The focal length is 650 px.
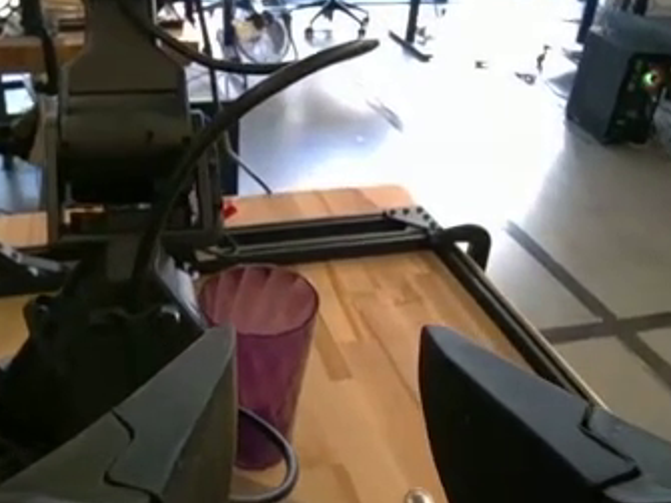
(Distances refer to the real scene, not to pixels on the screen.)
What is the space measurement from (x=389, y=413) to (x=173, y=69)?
0.399m

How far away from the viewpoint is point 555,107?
3912 mm

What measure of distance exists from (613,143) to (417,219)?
2.987 m

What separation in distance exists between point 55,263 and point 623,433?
73.2 centimetres

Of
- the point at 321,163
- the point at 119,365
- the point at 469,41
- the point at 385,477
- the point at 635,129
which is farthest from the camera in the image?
the point at 469,41

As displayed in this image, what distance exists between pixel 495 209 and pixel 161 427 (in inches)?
111.09

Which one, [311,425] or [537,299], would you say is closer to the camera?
[311,425]

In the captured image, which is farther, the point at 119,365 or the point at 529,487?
the point at 119,365

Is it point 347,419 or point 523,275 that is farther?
point 523,275

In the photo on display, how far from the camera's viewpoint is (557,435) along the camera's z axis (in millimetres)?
71

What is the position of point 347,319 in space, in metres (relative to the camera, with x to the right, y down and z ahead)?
(0.011, 0.075, 0.722)

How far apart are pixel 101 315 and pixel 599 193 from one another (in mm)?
3049

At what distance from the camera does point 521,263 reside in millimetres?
2443

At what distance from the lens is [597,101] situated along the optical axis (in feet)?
11.486

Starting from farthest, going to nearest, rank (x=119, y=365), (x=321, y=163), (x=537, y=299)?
(x=321, y=163) > (x=537, y=299) > (x=119, y=365)

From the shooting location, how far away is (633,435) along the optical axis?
71mm

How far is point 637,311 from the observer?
2.251 m

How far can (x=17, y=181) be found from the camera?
7.788 feet

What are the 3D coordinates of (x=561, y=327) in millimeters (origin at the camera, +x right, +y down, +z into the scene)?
(715, 242, 2145)

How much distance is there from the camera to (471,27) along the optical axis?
195.64 inches

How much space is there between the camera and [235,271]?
20.01 inches

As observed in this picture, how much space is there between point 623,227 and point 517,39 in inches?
97.06

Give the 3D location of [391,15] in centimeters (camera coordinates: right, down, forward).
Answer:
(41.6, -179.7, 499.8)
